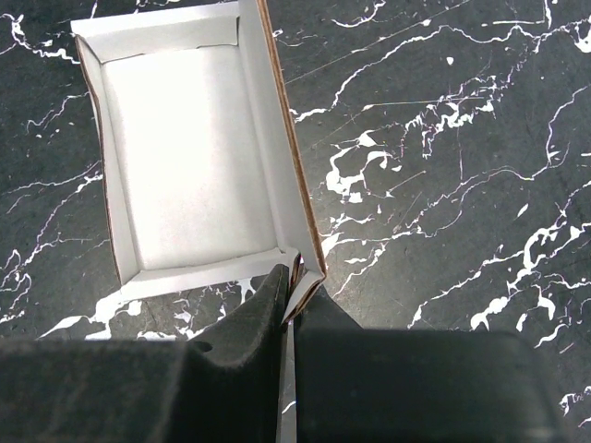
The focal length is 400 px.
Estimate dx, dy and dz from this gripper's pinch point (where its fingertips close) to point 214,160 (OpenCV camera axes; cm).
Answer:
(-4.1, -5.1, 6.5)

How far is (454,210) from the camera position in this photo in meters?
0.236

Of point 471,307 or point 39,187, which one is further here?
point 471,307

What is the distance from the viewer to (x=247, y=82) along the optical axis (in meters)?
0.216

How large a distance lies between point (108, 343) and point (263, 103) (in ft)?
0.604

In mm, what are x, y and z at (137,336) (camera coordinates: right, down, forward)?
(-83, 60, 212)

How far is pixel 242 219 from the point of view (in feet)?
0.703

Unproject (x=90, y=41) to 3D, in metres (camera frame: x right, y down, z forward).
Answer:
(-0.102, -0.089, 0.203)

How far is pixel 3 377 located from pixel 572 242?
11.46 inches

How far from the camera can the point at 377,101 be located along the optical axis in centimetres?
23.2

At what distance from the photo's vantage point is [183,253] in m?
0.211

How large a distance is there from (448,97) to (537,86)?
0.205 feet

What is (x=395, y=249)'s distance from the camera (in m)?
0.230

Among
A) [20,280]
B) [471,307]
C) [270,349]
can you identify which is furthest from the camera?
[471,307]

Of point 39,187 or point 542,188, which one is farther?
point 542,188

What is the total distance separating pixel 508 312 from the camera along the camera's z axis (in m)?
0.238

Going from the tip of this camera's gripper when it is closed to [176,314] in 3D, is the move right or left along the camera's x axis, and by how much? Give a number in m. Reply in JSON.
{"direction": "left", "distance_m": 0.062}

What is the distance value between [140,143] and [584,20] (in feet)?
0.940

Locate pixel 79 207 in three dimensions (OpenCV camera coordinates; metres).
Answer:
(-0.111, -0.007, 0.211)

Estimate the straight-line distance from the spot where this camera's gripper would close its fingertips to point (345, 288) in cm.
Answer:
8.5

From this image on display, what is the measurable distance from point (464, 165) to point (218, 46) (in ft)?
0.515

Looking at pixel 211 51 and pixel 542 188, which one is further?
pixel 542 188

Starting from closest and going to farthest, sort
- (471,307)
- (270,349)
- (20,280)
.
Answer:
(270,349) < (20,280) < (471,307)

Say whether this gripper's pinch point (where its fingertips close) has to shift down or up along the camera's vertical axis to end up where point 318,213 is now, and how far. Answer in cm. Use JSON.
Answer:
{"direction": "up", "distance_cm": 2.4}

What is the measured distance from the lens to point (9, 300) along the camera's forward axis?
0.205 meters

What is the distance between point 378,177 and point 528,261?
4.31 inches

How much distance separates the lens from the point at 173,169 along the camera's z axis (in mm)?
211
